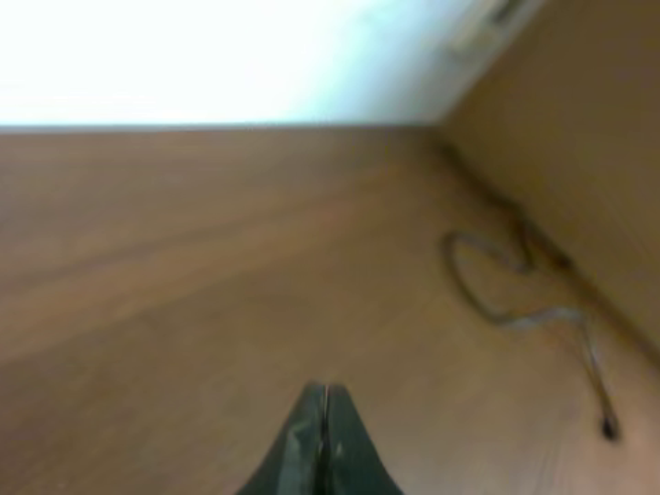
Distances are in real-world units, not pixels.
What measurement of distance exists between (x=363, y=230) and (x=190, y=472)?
31.9 centimetres

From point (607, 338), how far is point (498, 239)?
21.8 centimetres

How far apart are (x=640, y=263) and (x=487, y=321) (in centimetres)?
41.8

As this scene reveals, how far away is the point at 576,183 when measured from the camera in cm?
76.1

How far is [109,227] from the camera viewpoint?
0.30 metres

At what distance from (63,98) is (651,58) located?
78.4 cm

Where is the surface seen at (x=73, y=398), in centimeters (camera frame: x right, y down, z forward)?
(-12.3, 7.2, 21.4)

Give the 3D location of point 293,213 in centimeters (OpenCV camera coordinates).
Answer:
(-3.5, -3.3, 43.5)

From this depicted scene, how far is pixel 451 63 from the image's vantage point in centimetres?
74.2

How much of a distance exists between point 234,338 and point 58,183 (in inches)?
6.27

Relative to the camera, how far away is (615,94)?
2.302ft

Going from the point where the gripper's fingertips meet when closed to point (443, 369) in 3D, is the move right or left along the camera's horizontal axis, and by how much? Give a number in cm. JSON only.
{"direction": "right", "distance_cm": 10.0}

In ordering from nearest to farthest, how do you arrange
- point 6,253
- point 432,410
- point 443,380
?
point 6,253
point 432,410
point 443,380

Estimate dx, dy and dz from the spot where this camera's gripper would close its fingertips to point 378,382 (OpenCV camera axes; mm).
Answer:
(37, 68, 240)

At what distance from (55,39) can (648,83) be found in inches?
30.76

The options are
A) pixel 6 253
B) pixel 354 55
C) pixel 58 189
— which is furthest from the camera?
pixel 354 55

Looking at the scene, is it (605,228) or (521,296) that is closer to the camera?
(521,296)

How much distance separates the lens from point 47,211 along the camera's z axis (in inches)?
11.06

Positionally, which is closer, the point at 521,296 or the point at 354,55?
the point at 354,55

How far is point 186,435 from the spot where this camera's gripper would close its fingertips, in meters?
0.17

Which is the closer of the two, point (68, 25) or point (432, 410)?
point (68, 25)

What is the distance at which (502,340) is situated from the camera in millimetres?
484

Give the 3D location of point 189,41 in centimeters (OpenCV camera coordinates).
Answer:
(-10.4, -15.3, 33.0)

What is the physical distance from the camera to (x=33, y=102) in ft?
0.92

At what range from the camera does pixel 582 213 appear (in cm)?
76.6

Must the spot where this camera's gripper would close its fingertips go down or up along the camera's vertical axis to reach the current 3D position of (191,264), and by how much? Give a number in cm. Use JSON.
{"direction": "up", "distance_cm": 2.2}

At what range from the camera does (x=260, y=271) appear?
0.35 meters
